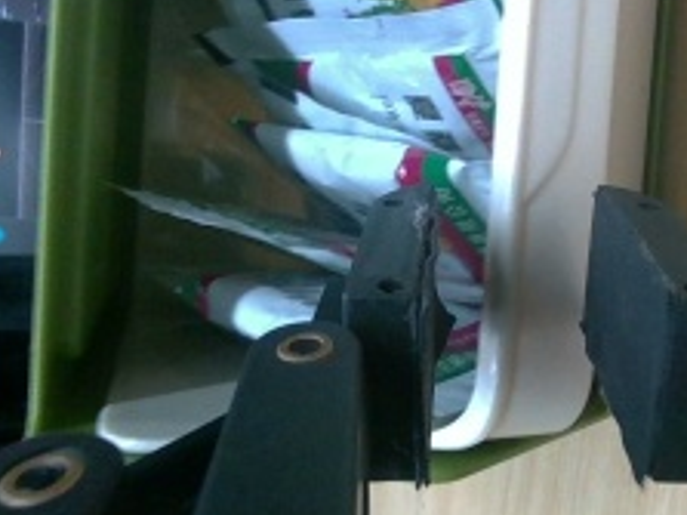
So how far is the surface at [469, 87] from the white inner tray at [552, 84]? Round it.
2 centimeters.
how far away is the white inner tray at [552, 84] from the camera in this shot
A) 10 centimeters
B) 6 centimeters
C) 17 centimeters
A
Is the surface at [466, 359] less than 6 centimeters out from the lens?
A) No
B) Yes
A
Nearer to camera: the surface at [589, 183], or the surface at [556, 491]?
A) the surface at [556, 491]
B) the surface at [589, 183]
B
From the camera, how far is the surface at [589, 198]?
A) 7 centimeters
B) 9 centimeters
B
What depth would a depth sensor at the camera report for the surface at [673, 254]?
A) 13 centimeters
B) 23 centimeters
C) 7 centimeters
C
What's the depth to the surface at [469, 87]?
A) 2 centimeters
B) 12 centimeters
C) 3 centimeters
D) 6 centimeters
B
What is the distance between the camera and the surface at [81, 195]?
A) 13 centimeters
B) 7 centimeters
C) 24 centimeters
D) 44 centimeters
A
